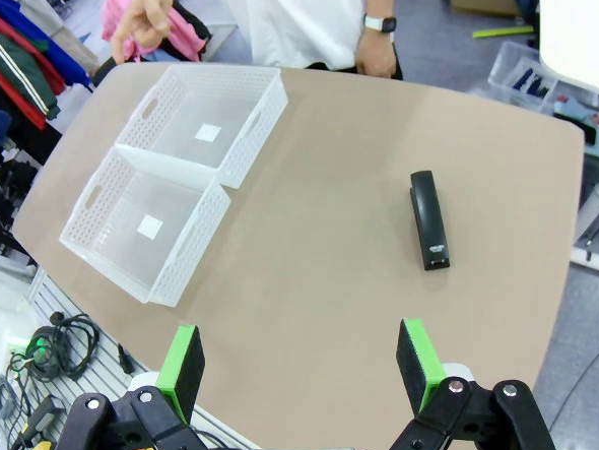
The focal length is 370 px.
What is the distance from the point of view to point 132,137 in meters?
0.674

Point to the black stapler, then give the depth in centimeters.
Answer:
(428,221), 42.2 centimeters

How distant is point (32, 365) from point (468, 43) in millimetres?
2348

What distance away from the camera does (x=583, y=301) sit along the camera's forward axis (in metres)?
1.087

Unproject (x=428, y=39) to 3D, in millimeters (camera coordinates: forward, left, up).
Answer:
(1831, -741, 1060)

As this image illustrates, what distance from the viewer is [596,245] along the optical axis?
115.5cm

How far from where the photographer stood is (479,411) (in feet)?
0.277

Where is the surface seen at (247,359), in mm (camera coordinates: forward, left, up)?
(468, 70, -179)

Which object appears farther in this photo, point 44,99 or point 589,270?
point 44,99

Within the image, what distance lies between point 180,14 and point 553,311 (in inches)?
101.86

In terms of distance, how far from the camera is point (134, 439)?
0.283 feet

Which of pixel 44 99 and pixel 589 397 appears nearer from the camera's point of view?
pixel 589 397

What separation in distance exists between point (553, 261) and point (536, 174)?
0.422 feet

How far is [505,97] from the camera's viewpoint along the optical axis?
1.477 m

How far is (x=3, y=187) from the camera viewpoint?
2.617 meters

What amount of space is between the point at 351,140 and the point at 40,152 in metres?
1.913

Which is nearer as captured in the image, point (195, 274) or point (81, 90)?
point (195, 274)

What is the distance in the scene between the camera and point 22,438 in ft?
2.015
